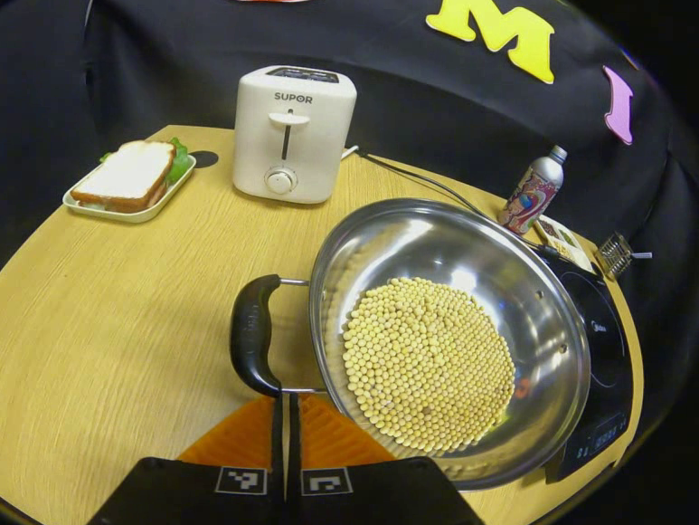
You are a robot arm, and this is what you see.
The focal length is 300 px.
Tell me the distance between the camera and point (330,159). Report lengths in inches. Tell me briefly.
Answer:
About 10.9 inches from the camera.
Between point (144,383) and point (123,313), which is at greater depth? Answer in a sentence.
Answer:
Point (123,313) lies farther out.
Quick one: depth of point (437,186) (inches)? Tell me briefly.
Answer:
Looks like 18.2 inches.
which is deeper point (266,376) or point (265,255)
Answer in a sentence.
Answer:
Point (265,255), it's more distant.
